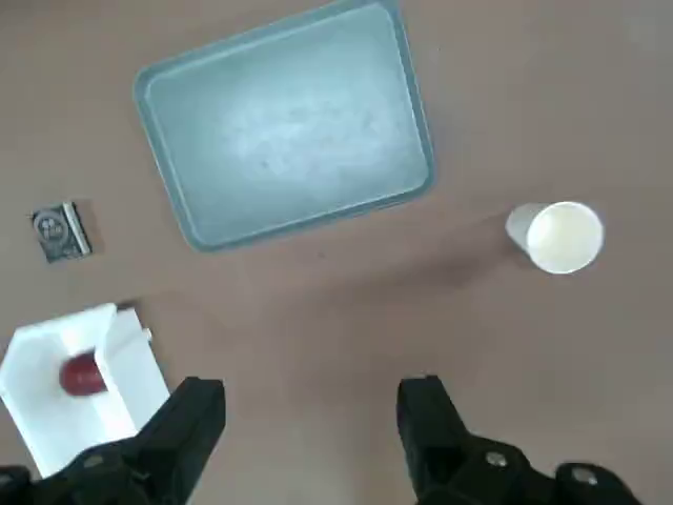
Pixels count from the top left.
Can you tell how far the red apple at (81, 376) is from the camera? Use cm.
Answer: 54.9
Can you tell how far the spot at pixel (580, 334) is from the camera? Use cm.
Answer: 56.3
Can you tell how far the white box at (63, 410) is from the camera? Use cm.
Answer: 58.5
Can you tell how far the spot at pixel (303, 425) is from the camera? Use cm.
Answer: 62.2
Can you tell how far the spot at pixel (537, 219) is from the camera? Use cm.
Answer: 43.2
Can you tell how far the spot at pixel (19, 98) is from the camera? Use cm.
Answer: 54.2
